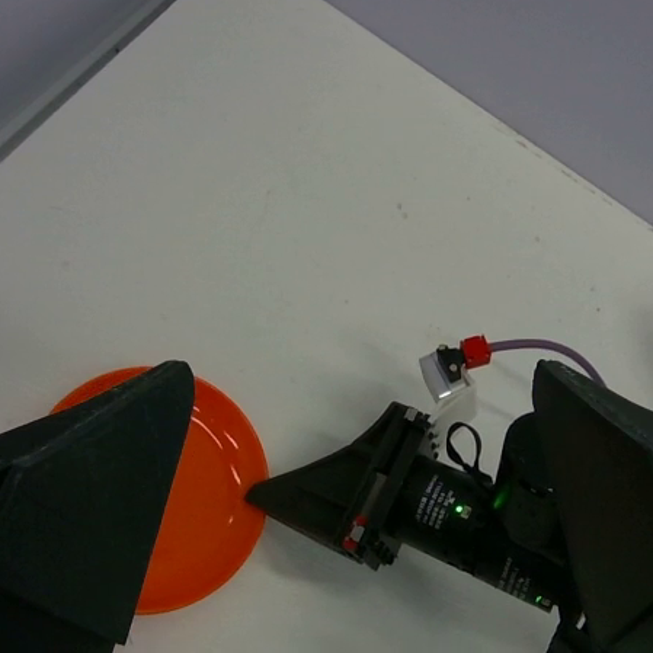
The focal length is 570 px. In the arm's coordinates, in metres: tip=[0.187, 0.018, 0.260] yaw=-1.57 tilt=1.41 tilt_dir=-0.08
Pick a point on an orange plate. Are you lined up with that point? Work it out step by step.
Orange plate: at (210, 530)
Where the gripper would land if it went straight down: (196, 522)
Error right in the picture ~ 0.009 m
Error up in the picture ~ -0.004 m
Picture right, in the arm's axes = (cos(yaw), sin(yaw)) = (cos(-1.57), sin(-1.57)) = (0.001, -1.000)
Picture up, in the arm's axes = (-sin(yaw), cos(yaw)) = (1.000, 0.001)
Move = error right * picture right + error up * picture up = 0.009 * (0.001, -1.000) + (-0.004) * (1.000, 0.001) = (-0.004, -0.009) m
New position = tip + move = (0.187, 0.018) + (-0.004, -0.009) = (0.183, 0.009) m
Distance to move = sqrt((-0.004)**2 + (-0.009)**2) = 0.010 m
Lined up (within 0.02 m)? 0.010 < 0.02, so yes
